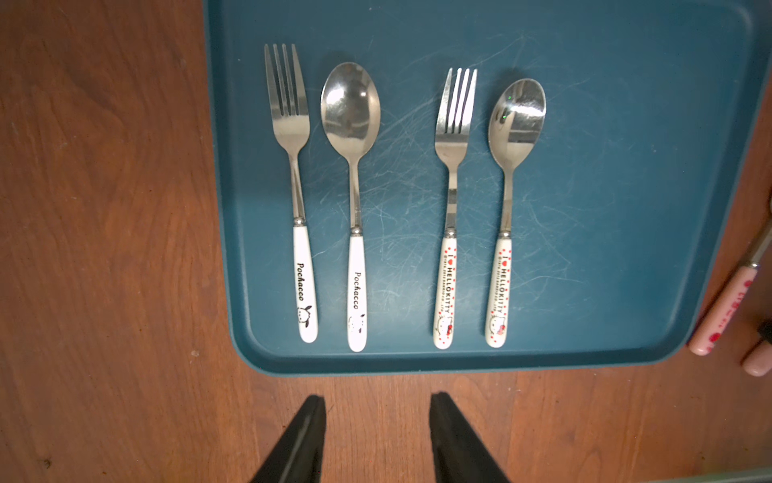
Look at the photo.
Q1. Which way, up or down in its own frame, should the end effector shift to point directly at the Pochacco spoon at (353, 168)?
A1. up

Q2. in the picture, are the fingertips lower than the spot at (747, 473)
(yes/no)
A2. no

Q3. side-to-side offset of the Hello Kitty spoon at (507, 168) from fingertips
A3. right by 8.9 centimetres

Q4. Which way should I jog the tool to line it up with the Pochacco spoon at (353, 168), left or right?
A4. left

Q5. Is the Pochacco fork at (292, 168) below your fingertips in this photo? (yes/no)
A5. no

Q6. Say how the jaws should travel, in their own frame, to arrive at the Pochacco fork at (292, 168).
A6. left by 5.9 centimetres, up by 5.0 centimetres, forward by 11.8 centimetres

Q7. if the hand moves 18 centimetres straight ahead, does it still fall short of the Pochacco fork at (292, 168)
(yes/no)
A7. no

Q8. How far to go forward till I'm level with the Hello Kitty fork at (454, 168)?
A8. around 12.8 centimetres

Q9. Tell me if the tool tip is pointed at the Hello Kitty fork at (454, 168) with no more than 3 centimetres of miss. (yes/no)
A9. no

